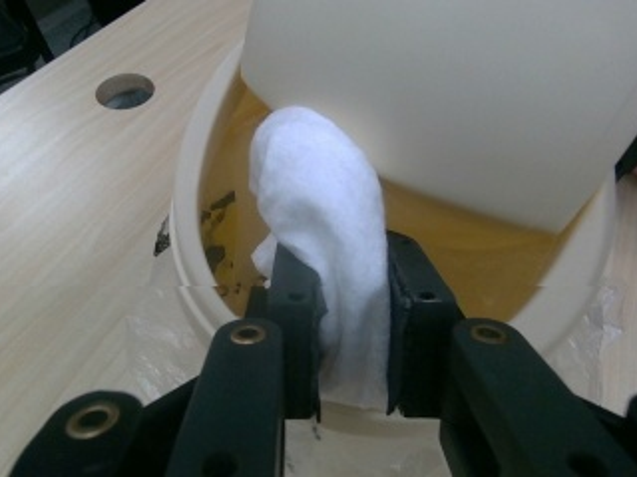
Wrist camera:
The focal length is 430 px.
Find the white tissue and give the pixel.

column 329, row 229

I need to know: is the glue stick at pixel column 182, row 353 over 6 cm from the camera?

Not visible.

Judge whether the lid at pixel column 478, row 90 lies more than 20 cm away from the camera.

No.

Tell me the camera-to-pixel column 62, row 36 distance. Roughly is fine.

126 cm.

